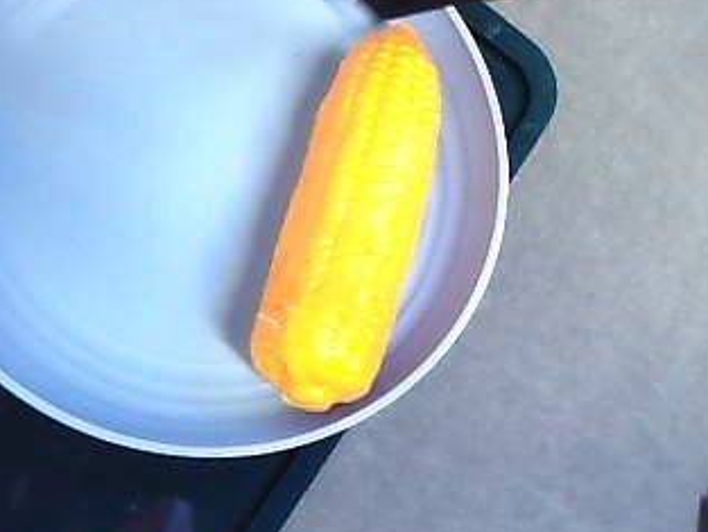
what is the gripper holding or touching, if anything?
the gripper can't be clearly seen here, so i can't tell if it's holding or touching anything.
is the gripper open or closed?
can't tell from this view
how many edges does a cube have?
a cube has 12 edges.
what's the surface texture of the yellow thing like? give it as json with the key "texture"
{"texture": "bumpy rows of kernels"}
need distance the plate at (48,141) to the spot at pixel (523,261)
Roughly 0.177 m
